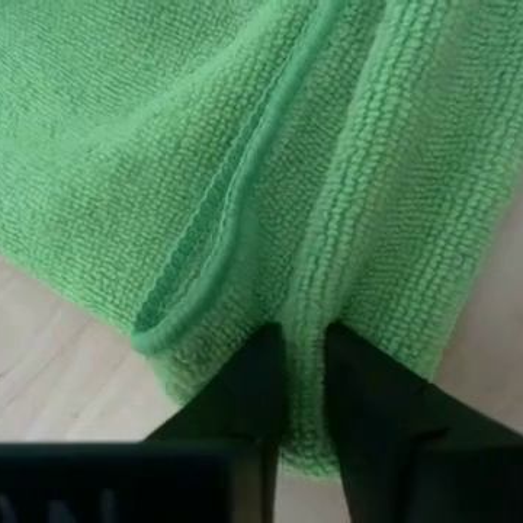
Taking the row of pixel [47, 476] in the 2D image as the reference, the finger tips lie above it.
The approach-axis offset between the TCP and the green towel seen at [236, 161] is 1.9 centimeters.
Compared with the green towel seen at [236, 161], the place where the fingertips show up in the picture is lower.
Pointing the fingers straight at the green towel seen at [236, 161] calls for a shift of 1.4 centimeters left and 4.0 centimeters up.
